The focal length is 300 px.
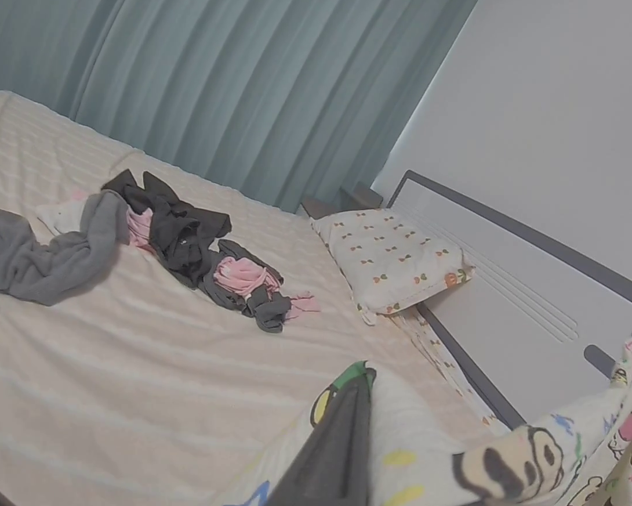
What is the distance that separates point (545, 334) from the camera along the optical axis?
0.604m

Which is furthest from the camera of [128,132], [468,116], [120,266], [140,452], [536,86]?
[128,132]

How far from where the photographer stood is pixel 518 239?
762 millimetres

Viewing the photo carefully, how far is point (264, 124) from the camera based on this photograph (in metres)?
1.480

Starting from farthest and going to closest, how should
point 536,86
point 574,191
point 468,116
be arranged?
point 468,116 → point 536,86 → point 574,191

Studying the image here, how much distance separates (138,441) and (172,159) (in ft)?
4.717

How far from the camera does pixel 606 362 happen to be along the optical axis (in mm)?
444

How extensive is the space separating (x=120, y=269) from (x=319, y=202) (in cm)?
136.8

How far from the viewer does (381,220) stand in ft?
4.196

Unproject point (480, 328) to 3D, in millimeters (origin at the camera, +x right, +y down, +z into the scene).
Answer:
(481, 235, 799)

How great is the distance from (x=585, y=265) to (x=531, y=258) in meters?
0.164

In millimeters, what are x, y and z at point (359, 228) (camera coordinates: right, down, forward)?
(178, -98, 1221)

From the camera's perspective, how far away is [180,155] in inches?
57.43

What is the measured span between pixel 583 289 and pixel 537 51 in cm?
102.4

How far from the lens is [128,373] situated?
1.231 ft

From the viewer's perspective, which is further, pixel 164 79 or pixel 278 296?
pixel 164 79

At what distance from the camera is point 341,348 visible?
25.76 inches

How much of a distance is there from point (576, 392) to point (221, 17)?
1.916 m

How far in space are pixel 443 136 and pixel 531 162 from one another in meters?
0.567

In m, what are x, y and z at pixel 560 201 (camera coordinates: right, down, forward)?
(0.695, -0.136, 0.670)

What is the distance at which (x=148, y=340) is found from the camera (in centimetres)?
44.4

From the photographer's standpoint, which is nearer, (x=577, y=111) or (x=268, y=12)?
(x=577, y=111)

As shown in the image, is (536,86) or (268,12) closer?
(536,86)
